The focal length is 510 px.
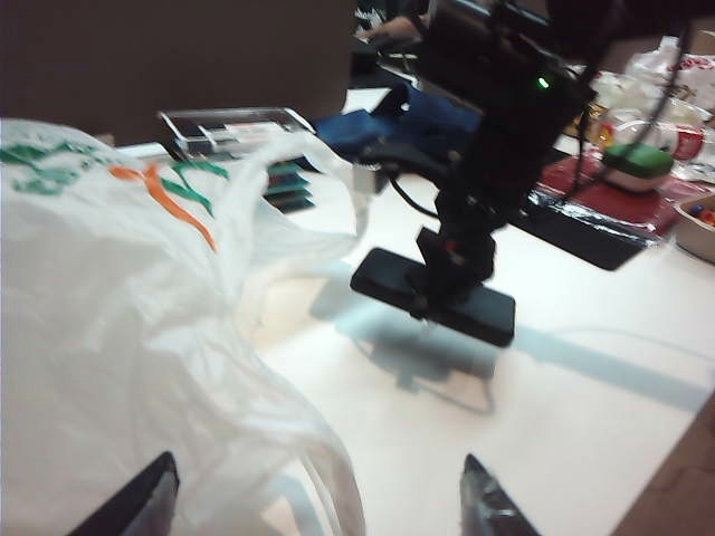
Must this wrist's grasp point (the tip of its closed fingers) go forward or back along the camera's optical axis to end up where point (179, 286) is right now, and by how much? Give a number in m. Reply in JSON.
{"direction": "forward", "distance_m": 0.158}

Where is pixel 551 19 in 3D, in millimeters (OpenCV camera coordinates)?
(111, -151, 308)

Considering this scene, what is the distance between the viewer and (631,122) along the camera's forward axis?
1.043 metres

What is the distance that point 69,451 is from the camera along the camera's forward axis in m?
0.253

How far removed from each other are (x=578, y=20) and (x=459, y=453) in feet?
0.961

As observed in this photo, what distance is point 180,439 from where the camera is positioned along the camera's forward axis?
233 millimetres

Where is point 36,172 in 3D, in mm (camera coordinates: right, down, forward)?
(-182, -53, 280)

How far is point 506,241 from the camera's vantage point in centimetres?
65.2

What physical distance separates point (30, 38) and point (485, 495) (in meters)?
0.674

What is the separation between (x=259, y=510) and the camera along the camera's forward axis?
12.37 inches

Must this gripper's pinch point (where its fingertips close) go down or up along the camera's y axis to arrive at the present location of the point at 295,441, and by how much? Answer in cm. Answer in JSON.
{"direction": "down", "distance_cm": 3.7}

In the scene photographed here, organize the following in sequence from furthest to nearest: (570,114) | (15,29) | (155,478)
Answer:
1. (15,29)
2. (570,114)
3. (155,478)

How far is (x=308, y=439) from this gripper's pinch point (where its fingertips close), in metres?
0.134

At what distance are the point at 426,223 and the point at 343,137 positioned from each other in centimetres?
19.7

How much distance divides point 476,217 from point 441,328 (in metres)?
0.148

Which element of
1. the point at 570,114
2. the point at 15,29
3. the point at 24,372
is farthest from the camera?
the point at 15,29

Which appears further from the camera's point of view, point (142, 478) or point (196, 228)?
point (196, 228)

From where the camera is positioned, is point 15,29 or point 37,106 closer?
point 15,29

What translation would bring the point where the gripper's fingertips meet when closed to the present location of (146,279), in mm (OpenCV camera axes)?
(-99, -33, 155)

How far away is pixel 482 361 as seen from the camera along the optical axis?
0.454 m

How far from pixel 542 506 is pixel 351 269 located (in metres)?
0.296

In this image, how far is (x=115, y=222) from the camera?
0.260 metres

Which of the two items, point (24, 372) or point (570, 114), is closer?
point (24, 372)

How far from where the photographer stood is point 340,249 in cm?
51.4

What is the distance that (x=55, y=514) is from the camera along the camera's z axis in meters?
0.254

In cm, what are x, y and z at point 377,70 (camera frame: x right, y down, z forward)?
(2.6, -52.4, 134.1)

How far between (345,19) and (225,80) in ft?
0.764
